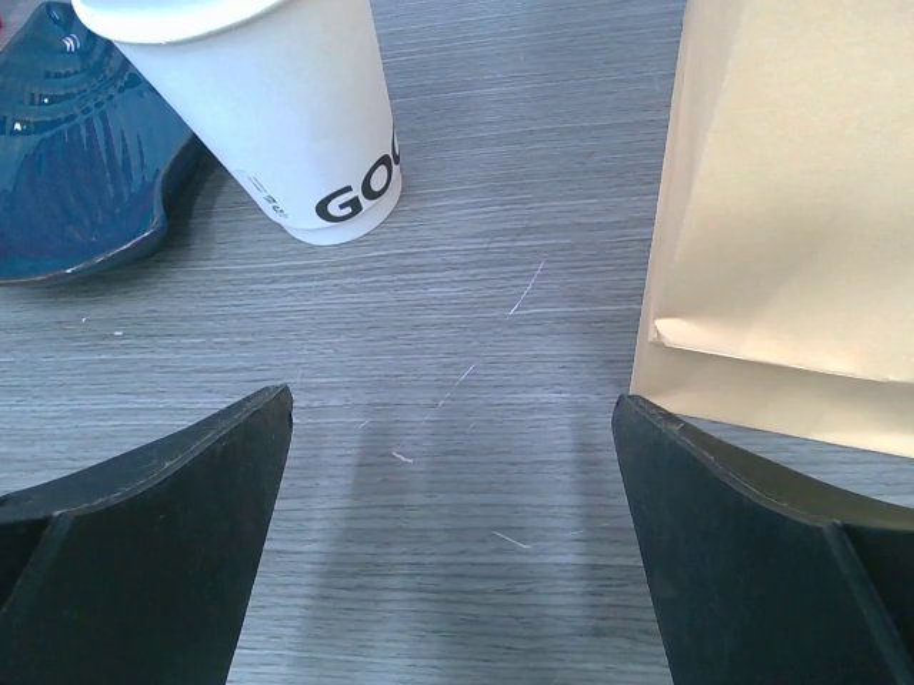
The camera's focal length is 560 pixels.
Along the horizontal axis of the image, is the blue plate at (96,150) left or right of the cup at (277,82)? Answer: Left
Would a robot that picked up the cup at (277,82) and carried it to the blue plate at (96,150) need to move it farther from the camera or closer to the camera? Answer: Farther
